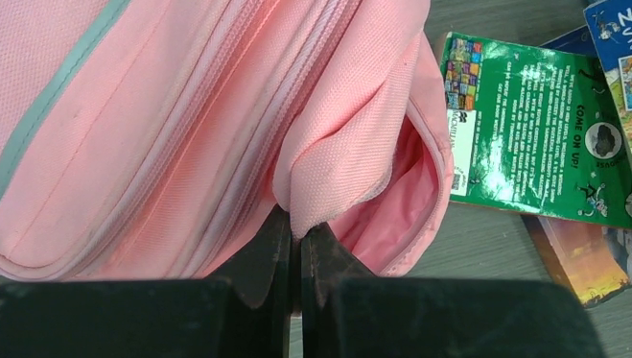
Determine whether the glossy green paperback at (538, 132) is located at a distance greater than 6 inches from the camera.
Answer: Yes.
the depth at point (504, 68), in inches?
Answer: Roughly 12.5 inches.
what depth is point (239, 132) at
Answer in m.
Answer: Roughly 0.151 metres.
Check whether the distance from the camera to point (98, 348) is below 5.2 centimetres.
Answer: Yes.
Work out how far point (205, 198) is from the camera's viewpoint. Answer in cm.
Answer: Roughly 15.9 centimetres.
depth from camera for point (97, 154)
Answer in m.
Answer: Roughly 0.154 metres.
